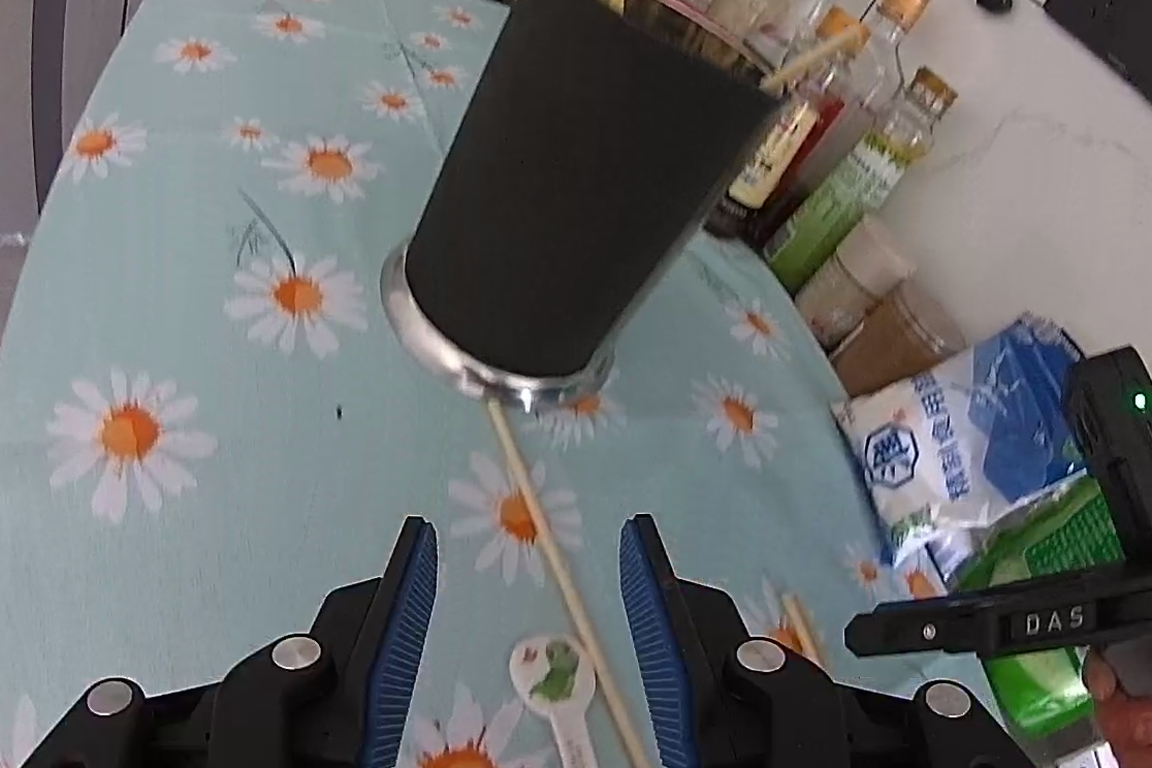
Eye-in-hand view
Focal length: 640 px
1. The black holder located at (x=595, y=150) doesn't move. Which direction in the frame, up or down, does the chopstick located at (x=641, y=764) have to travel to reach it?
up
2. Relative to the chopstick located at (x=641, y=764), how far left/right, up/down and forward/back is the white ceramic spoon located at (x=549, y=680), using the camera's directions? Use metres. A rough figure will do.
left by 0.03 m / up by 0.03 m / forward by 0.01 m
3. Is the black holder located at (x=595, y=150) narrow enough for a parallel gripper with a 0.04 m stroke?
nope
